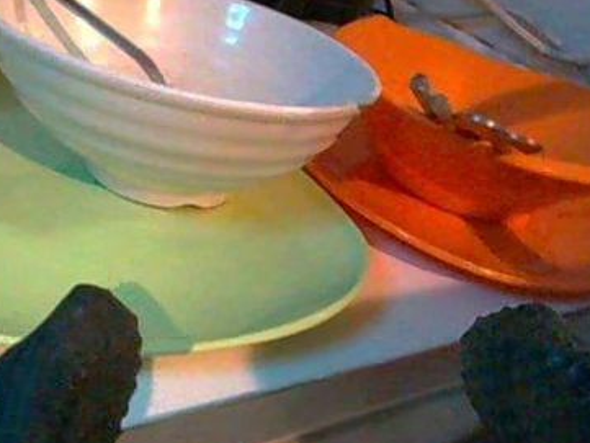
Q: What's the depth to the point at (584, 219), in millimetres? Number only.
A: 374
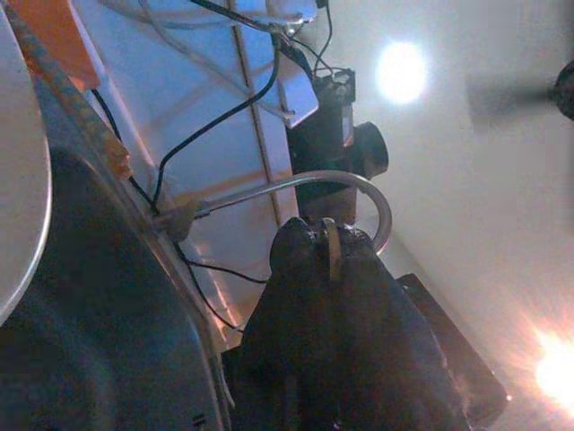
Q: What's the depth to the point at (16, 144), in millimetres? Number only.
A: 110
